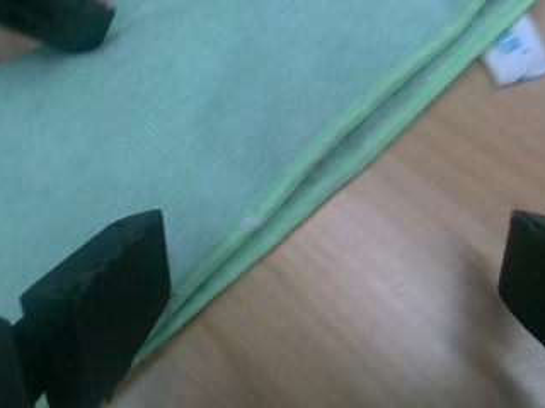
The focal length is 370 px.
> How wide is the white tag where the fingers would close on it?
2.4cm
